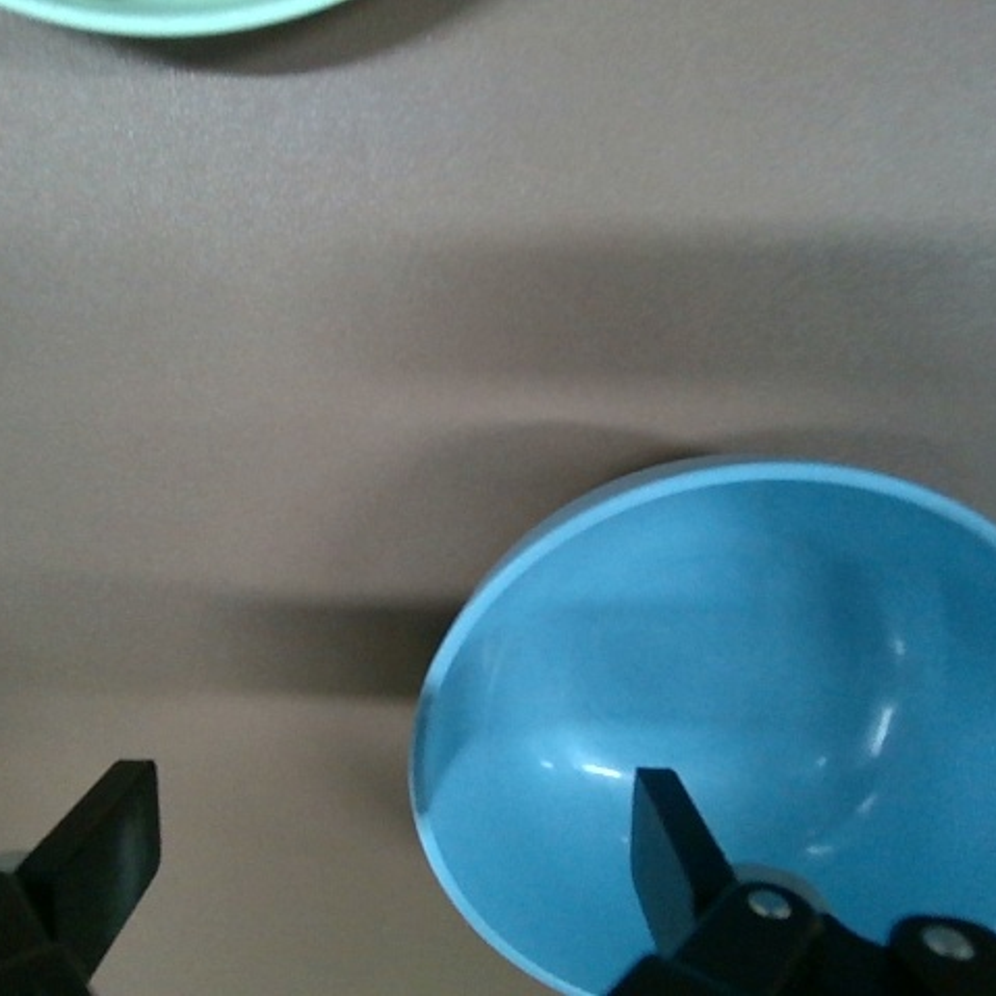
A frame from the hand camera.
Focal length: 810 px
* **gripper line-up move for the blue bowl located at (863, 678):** Right 114 mm / up 16 mm
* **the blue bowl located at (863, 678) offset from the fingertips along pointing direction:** 36 mm
